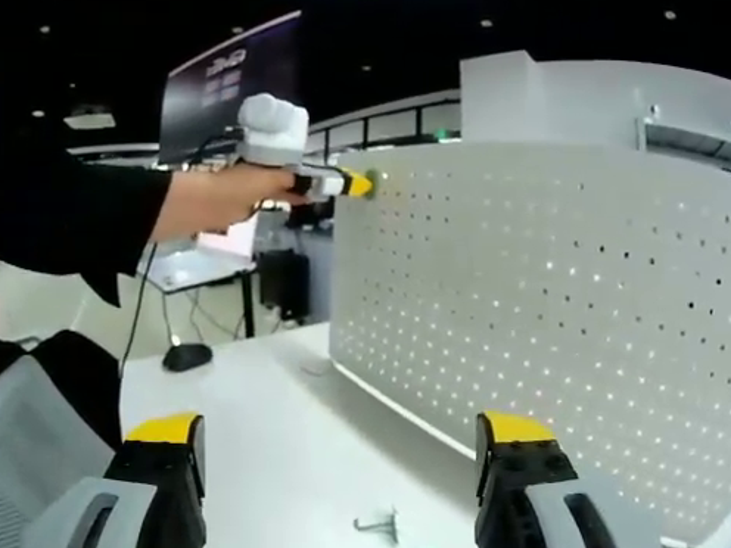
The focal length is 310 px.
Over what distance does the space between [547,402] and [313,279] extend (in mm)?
2488

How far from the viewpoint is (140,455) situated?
0.203 ft

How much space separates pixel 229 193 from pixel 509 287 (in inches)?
11.86

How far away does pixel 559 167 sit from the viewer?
0.779 feet

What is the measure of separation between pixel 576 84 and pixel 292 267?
9.911 ft

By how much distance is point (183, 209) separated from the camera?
0.260 meters

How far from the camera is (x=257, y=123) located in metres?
0.273

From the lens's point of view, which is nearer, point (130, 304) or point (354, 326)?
point (354, 326)

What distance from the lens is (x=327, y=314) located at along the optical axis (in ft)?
8.370

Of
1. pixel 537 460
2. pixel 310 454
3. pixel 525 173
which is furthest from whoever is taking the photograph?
pixel 310 454

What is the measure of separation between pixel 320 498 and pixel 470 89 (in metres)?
3.210

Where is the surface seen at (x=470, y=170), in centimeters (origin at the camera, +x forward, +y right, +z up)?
(31.1, 11.5, 11.1)

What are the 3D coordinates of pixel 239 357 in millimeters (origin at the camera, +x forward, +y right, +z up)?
(541, -236, -159)

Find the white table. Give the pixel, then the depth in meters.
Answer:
(261,438), 0.348 meters

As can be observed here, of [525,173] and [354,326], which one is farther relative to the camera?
[354,326]

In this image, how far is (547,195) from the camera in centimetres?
25.2

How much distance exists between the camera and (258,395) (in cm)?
43.9

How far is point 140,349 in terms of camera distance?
6.197ft
